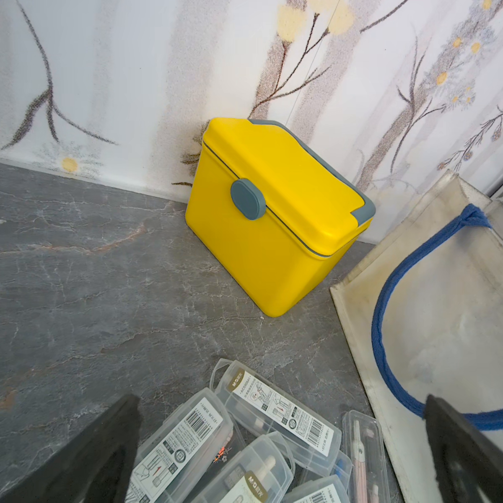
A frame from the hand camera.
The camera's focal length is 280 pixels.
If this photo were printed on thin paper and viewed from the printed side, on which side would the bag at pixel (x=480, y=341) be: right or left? right
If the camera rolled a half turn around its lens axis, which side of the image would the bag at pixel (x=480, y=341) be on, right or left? left
